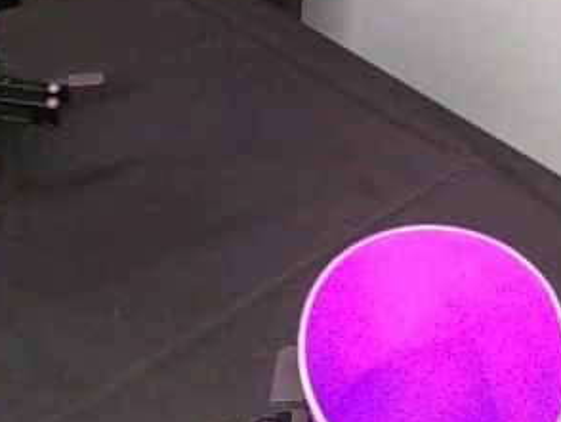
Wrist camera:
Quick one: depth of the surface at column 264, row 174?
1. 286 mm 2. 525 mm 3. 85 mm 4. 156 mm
2

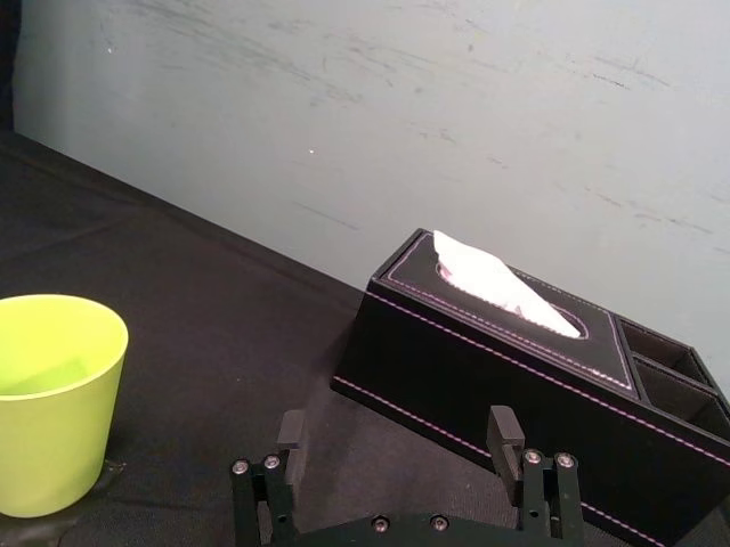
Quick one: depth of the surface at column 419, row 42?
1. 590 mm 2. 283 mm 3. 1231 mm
1

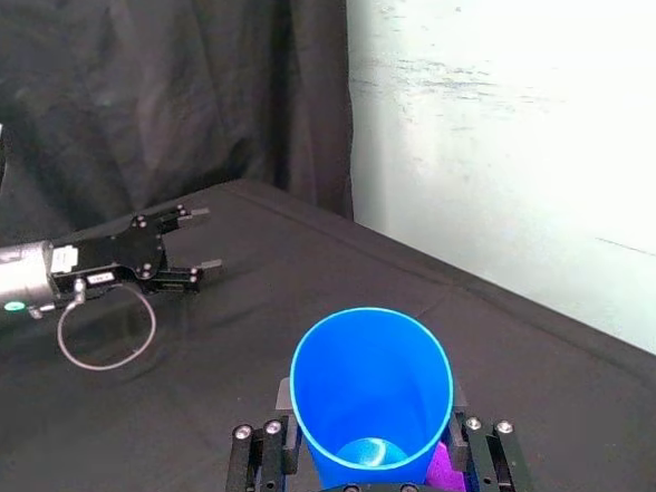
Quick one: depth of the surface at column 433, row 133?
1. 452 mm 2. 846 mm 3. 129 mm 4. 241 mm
2

